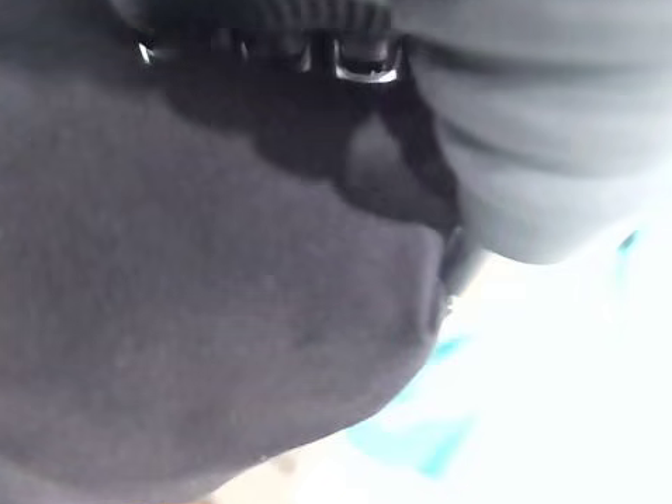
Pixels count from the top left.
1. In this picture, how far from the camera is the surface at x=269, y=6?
75 mm
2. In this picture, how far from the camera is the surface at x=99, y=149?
85 mm
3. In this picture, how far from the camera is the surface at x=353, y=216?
86 mm
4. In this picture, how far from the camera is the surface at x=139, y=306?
74 mm
